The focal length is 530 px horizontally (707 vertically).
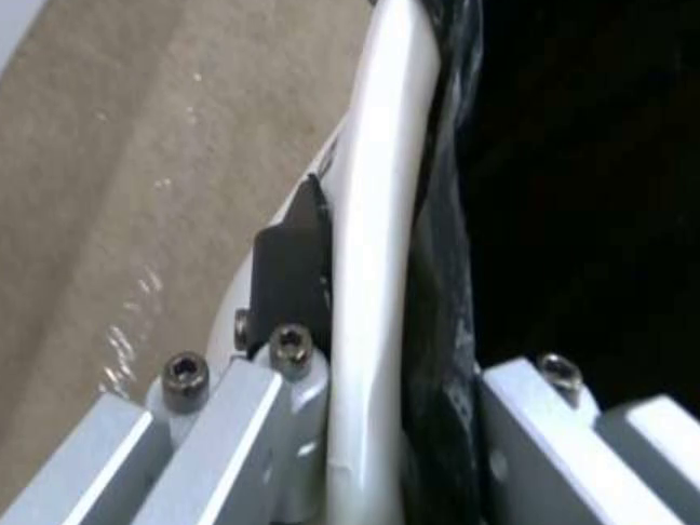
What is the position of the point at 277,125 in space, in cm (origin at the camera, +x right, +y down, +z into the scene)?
(-9.7, -13.6, 69.1)

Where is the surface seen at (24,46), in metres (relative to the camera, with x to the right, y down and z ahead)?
(-0.374, -0.185, 0.558)

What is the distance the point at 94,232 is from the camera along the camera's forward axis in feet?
1.767

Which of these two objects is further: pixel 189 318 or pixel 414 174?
pixel 189 318

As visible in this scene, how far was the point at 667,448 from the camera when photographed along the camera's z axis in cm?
8.7

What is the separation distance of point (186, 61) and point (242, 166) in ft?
0.423

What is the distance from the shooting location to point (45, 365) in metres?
0.488

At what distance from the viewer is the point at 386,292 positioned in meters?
0.103

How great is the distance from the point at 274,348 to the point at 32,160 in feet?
1.769

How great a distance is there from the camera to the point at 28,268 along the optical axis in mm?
501

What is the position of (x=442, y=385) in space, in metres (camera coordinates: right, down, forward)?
(0.016, 0.016, 0.099)

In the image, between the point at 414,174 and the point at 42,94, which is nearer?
the point at 414,174

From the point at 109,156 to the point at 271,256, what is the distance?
1.699 feet

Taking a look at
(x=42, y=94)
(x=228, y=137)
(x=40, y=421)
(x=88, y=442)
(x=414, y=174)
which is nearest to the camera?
(x=88, y=442)

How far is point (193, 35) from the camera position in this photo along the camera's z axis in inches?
26.46

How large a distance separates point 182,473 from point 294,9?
76.8 cm

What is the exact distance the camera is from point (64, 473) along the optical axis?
0.249 ft

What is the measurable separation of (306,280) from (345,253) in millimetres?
13

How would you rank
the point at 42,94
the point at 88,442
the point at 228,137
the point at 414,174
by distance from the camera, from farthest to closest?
1. the point at 228,137
2. the point at 42,94
3. the point at 414,174
4. the point at 88,442

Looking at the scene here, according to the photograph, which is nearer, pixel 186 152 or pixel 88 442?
pixel 88 442

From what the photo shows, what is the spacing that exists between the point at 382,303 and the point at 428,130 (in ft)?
0.100

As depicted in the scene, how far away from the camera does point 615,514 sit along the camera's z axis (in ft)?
0.249

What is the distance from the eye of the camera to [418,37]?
11.2cm
